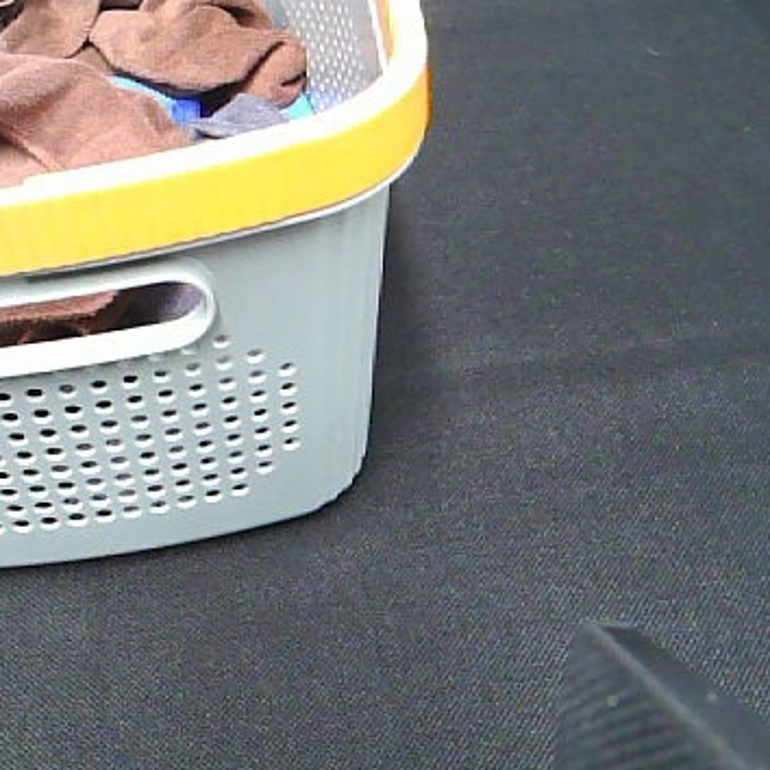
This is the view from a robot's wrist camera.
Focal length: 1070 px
Q: How far is the reddish-brown towel at column 48, row 68 displaced sideways from the gripper fingers? No need to be exact. Answer in a sentence.
A: Measured left/right from the fingertips, the reddish-brown towel at column 48, row 68 sits 77 millimetres left.
Q: I'm the arm. In my wrist camera, how far is the reddish-brown towel at column 48, row 68 above or below where I'm pointing? No need to be exact. Answer in a sentence.
A: The up/down move of the end effector in its own frame that lines it up with the reddish-brown towel at column 48, row 68 is 51 millimetres up.
Q: How far ahead of the fingertips is the grey perforated basket at column 83, row 427, measured along the gripper's pointing direction? No need to be exact. Answer in a sentence.
A: The remaining forward travel before the fingers are even with the grey perforated basket at column 83, row 427 is 237 millimetres.
Q: Are you pointing at the grey perforated basket at column 83, row 427 closely enough that the miss is under 40 millimetres?
A: Nope.
